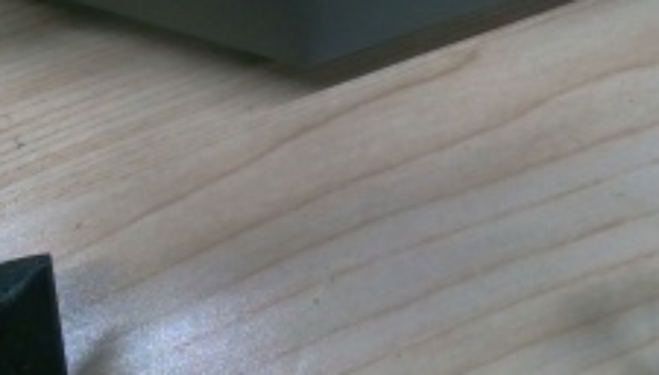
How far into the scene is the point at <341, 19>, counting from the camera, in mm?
It's about 107 mm away.
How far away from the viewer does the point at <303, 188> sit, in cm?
That's 11.7 cm.
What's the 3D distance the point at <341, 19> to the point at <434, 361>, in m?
It's about 0.058 m.
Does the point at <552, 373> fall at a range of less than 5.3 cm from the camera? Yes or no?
no
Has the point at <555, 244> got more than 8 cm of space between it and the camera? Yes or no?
yes
